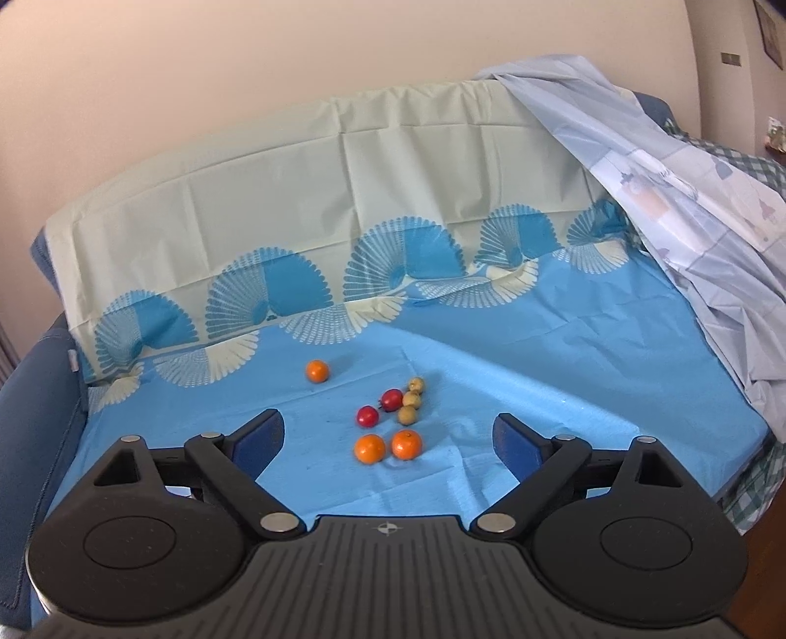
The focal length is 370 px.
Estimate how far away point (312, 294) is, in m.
0.73
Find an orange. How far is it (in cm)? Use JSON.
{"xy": [369, 449], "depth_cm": 43.3}
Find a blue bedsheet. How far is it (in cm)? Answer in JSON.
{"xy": [607, 358], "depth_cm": 50.7}
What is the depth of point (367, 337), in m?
0.65
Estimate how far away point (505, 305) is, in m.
0.67
